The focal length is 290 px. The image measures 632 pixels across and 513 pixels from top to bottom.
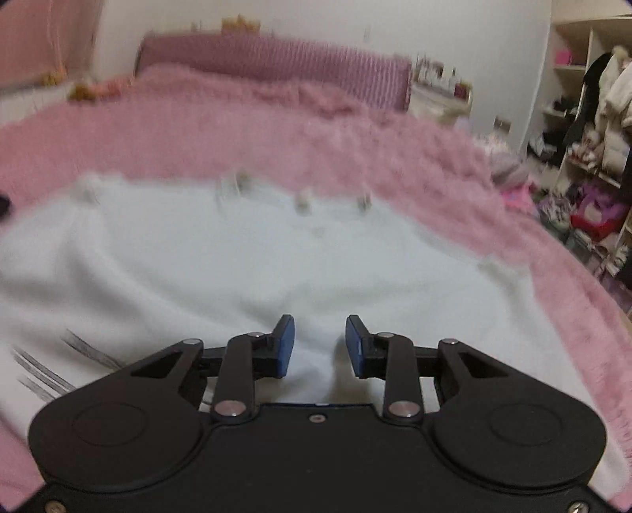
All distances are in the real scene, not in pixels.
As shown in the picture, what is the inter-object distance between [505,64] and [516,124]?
61.8 cm

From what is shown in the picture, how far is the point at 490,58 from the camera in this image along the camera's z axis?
5.833ft

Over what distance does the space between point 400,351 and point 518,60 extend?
3.099 metres

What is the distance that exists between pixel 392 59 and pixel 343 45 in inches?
14.89

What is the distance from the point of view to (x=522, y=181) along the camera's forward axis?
40.92 inches

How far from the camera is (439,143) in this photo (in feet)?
3.089

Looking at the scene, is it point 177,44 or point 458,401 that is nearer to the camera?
point 458,401

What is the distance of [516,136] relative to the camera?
2217 millimetres

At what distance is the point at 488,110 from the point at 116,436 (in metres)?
2.902

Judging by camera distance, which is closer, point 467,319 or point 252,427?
point 252,427

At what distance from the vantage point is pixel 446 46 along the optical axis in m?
1.738

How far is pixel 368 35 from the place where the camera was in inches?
66.21

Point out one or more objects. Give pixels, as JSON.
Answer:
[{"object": "shirt", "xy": [237, 256]}]

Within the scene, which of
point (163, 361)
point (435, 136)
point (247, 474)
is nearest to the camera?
point (247, 474)

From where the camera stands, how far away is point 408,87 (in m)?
1.793

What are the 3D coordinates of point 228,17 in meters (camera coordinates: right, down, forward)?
(-0.628, -1.681, 1.462)

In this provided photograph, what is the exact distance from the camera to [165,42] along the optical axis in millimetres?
1200

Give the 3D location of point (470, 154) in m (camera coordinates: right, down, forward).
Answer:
(0.554, -0.374, 0.917)
